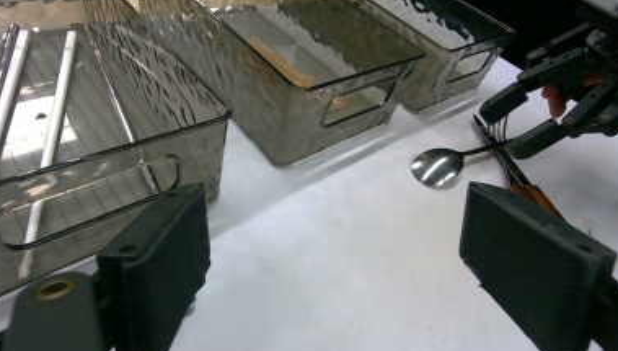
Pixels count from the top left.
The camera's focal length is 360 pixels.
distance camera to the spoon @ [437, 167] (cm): 32.4
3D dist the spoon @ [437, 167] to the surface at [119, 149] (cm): 26.1
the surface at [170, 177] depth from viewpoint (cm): 20.3
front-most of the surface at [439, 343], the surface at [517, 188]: surface at [439, 343]
